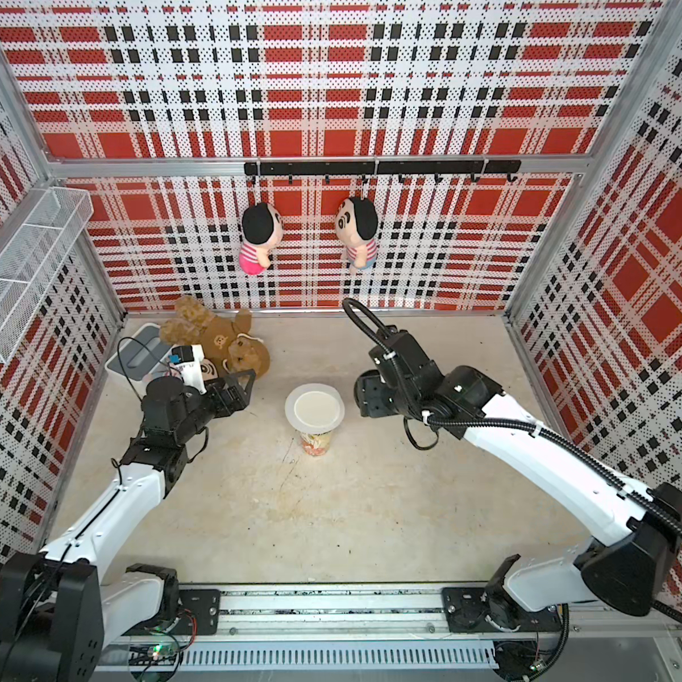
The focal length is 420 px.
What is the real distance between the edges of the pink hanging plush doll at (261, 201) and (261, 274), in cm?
16.7
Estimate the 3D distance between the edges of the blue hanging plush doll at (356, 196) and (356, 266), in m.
0.157
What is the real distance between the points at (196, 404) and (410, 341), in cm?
37.9
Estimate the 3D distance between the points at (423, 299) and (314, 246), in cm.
38.9
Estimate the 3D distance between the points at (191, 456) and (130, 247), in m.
0.654
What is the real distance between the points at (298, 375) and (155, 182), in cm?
57.9
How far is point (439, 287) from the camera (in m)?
1.233
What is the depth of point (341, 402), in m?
0.843
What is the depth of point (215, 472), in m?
0.934
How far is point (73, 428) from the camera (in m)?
1.043
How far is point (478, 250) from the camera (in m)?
1.130
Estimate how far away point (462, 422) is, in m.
0.507
